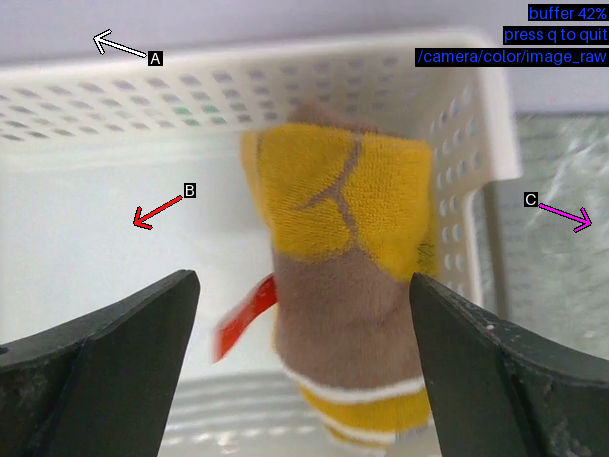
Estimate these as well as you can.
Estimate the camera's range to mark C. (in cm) roughly 23.5 centimeters
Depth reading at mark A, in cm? roughly 25.1 centimeters
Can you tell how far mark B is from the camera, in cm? roughly 24.9 centimeters
